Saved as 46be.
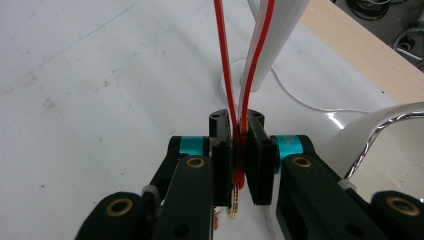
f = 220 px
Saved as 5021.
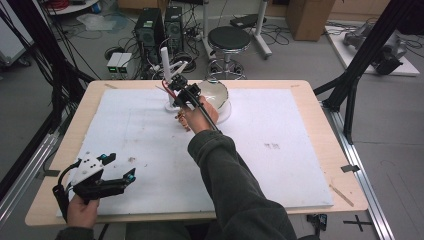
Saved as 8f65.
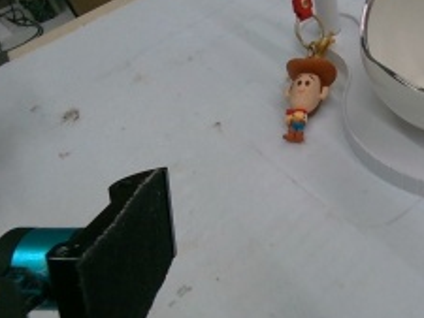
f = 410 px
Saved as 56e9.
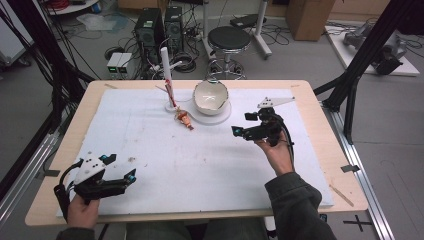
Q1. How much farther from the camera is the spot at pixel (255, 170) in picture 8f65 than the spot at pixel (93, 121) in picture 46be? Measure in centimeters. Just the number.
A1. 9.1

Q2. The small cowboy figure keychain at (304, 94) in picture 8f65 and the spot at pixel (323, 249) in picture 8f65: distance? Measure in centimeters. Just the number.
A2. 12.4

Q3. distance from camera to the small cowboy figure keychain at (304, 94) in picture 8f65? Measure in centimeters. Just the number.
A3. 30.5

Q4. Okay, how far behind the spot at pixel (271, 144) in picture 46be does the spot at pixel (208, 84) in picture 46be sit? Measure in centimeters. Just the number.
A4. 14.0

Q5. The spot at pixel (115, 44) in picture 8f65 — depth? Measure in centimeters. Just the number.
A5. 49.8

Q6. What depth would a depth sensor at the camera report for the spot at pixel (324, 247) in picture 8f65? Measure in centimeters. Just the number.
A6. 23.5

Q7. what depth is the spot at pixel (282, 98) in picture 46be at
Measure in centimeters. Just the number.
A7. 21.3

